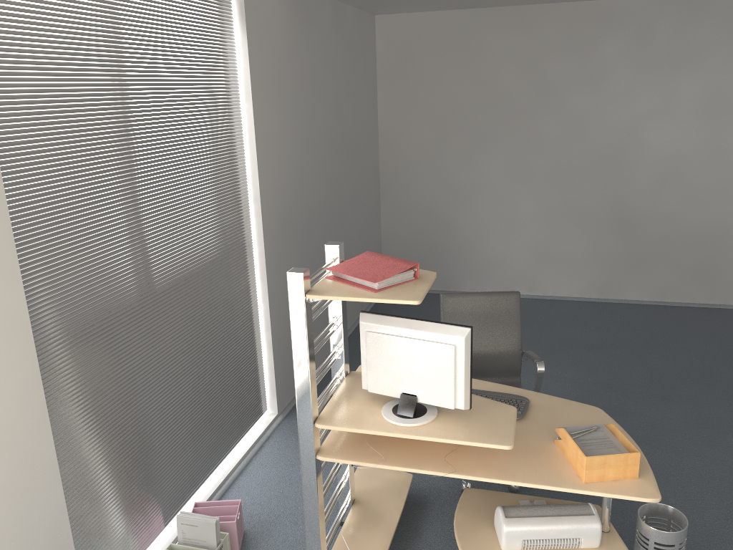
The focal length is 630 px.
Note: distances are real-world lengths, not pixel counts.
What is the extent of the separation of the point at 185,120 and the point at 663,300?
531 centimetres

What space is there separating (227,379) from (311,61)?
8.28 feet

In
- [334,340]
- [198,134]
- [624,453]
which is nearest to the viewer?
[624,453]

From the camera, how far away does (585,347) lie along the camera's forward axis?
5615mm

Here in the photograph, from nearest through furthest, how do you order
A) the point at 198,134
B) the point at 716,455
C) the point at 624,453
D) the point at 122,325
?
the point at 624,453, the point at 122,325, the point at 198,134, the point at 716,455

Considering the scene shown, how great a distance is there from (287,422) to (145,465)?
1.49m

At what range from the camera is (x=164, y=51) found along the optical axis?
3.14 m

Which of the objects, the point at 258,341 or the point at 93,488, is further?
the point at 258,341

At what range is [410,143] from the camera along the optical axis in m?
6.86

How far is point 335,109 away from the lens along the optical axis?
549 centimetres

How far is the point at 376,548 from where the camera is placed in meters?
3.06

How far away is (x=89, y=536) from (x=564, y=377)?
11.9 ft

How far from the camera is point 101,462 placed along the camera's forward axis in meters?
2.82

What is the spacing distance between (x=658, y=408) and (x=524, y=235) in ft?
8.82

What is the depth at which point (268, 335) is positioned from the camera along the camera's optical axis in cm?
439

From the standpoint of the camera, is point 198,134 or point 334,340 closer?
point 334,340

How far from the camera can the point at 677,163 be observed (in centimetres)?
622

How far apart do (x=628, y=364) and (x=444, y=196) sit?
2651 mm

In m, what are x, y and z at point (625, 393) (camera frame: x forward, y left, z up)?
(4.77, -1.94, -0.89)

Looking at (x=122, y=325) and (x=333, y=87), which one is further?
(x=333, y=87)

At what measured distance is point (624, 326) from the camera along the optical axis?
607 centimetres

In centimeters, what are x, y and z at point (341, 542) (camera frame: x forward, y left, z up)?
(311, 12, -131)

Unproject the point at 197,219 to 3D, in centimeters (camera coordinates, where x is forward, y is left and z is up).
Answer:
(352, 93, 31)
